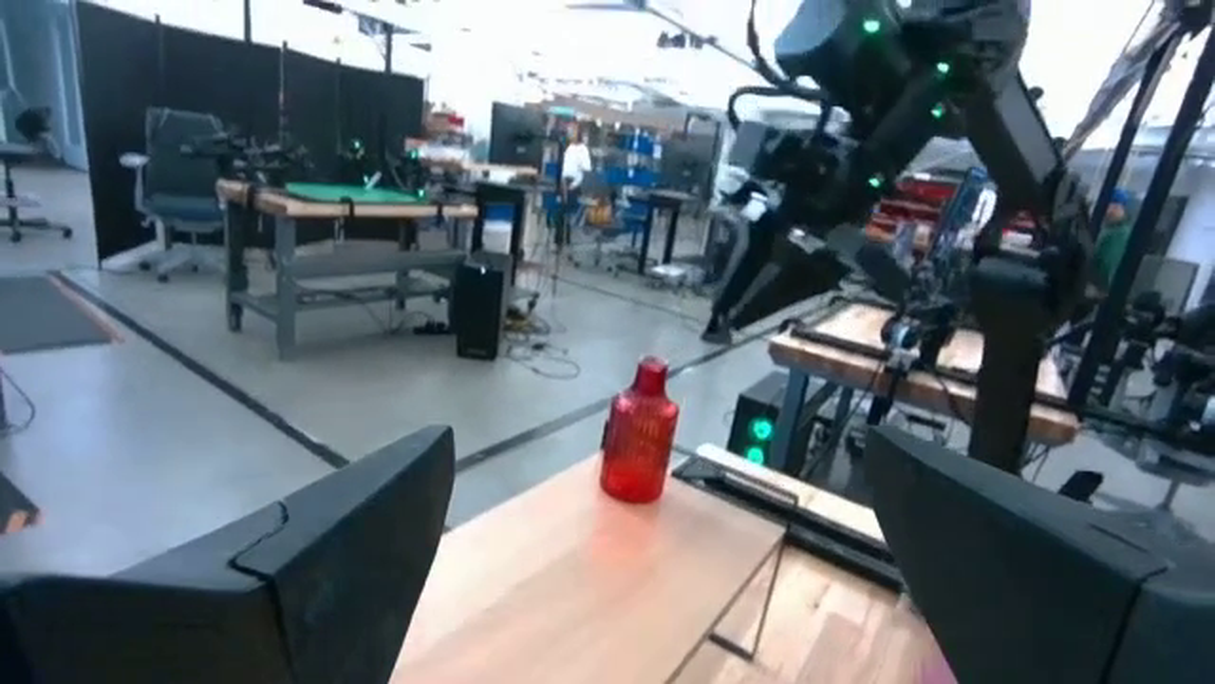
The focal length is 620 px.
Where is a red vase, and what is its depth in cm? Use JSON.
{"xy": [638, 436], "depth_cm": 52.8}
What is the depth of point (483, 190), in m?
4.251
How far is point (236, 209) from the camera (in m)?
3.556
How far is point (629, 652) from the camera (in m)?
0.379
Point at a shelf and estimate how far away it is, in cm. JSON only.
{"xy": [591, 569], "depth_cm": 45.2}
